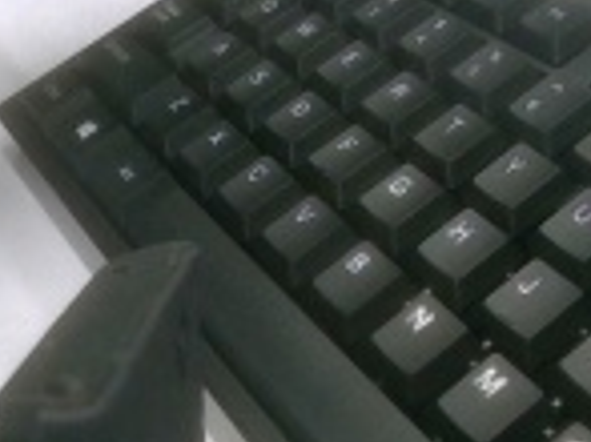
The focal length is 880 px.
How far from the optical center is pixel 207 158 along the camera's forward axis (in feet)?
0.676

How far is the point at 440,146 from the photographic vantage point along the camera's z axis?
0.185 metres

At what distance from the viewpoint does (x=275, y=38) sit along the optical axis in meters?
0.231

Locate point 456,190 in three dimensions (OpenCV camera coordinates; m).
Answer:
(0.034, -0.006, 0.181)

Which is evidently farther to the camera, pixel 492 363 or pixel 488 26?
pixel 488 26

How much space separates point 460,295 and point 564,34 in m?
0.072

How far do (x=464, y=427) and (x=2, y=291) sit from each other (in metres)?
0.131

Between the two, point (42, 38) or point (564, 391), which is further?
point (42, 38)

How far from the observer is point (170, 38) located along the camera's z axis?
0.243 m

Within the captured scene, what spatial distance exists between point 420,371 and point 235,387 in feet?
0.123

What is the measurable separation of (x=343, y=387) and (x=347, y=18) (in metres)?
0.109

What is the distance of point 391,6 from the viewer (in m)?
0.221

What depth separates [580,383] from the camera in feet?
0.463

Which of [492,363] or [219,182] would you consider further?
[219,182]

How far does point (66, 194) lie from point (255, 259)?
60 mm

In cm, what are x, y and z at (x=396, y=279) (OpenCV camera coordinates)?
(1.9, 1.1, 16.6)

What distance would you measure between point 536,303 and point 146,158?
4.09 inches

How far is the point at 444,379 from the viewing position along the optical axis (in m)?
0.153

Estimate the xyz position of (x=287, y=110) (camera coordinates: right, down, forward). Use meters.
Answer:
(-0.001, -0.026, 0.207)

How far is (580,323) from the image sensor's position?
15.2 cm

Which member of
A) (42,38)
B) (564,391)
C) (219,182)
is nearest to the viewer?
(564,391)

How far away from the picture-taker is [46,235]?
0.766ft

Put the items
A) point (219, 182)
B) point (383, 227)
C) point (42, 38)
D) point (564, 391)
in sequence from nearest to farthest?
point (564, 391) → point (383, 227) → point (219, 182) → point (42, 38)
